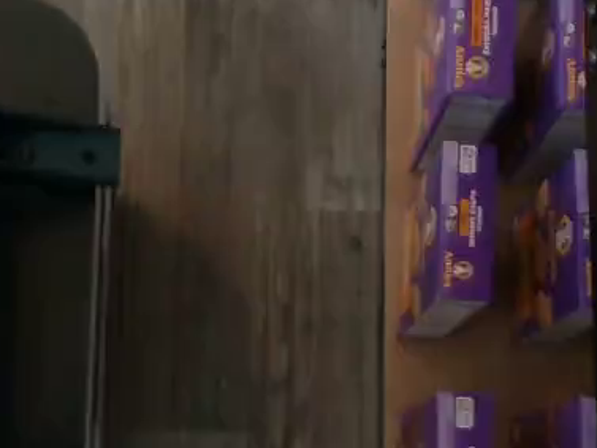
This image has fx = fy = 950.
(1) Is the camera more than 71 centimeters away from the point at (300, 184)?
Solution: Yep
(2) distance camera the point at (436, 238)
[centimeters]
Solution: Somewhere near 81.5 centimeters.
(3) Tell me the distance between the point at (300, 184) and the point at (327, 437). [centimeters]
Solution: It's about 28.9 centimeters.
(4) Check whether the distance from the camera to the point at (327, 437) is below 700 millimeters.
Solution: Nope
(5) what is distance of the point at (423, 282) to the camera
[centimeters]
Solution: Approximately 85.2 centimeters.
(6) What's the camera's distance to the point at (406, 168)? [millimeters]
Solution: Around 1035 millimeters.
